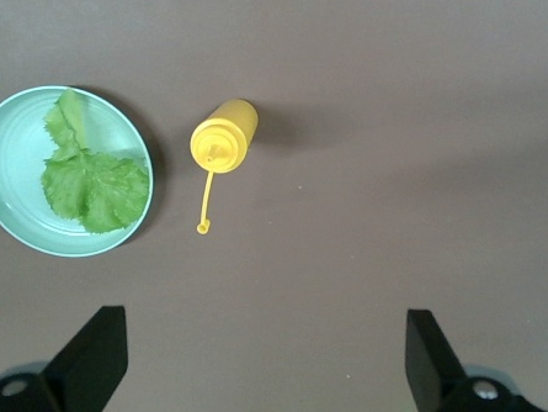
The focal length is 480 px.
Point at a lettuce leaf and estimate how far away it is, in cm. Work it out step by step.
Location: (95, 188)
Edge pixels: (48, 133), (129, 224)
Apparent span = √((129 − 48)² + (224 − 133)²) = 122 px
Actual span ≈ 13.6 cm
Depth = focal length × actual span / apparent span = 480 × 13.6 / 122 = 53.5 cm
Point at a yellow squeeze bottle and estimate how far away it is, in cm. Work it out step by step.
Location: (221, 138)
Edge pixels: (190, 151), (230, 171)
Apparent span = √((230 − 190)² + (171 − 151)²) = 45 px
Actual span ≈ 3.7 cm
Depth = focal length × actual span / apparent span = 480 × 3.7 / 45 = 39.5 cm
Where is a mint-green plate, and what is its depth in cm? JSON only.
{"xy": [12, 147], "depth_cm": 54.1}
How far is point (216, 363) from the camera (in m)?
0.615
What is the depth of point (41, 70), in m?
0.528
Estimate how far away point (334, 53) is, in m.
0.522
